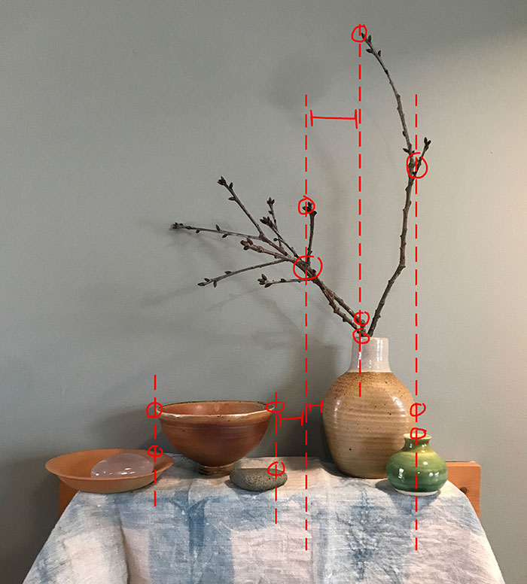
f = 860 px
Q1. how wide would u say the green glazed vase at pixel x=423, y=468 is
A: 5 cm B: 3 cm C: 9 cm D: 1 cm
A1. C

Q2. how long the tall ceramic vase at pixel x=367, y=412 is?
A: 37 cm B: 21 cm C: 65 cm
A2. B

Q3. how far is the smooth gray stone at pixel x=256, y=479 from the tall ceramic vase at pixel x=367, y=412 in real life
A: 19 cm B: 36 cm
A3. A

Q4. How wide must the gripper open to fit around the tall ceramic vase at pixel x=367, y=412?
A: 2 cm B: 13 cm C: 3 cm D: 7 cm
A4. B

